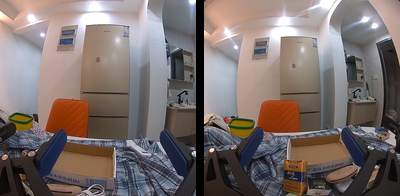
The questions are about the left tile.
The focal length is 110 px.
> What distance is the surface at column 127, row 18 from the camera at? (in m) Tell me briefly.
The surface at column 127, row 18 sits about 1.59 m away.
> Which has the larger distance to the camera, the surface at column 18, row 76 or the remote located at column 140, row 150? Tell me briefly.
My answer is the surface at column 18, row 76.
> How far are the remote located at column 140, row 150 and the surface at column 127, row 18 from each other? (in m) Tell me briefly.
Best guess: 2.06 m.
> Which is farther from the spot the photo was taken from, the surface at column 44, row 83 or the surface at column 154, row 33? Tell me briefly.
The surface at column 44, row 83 is the farther one.
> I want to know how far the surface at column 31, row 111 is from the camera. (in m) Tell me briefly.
Roughly 3.04 m from the viewpoint.
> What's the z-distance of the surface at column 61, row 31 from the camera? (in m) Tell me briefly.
The camera is 1.69 m from the surface at column 61, row 31.
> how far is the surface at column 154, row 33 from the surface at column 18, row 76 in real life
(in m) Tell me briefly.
Estimated: 3.17 m.
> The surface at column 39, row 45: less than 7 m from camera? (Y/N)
Y
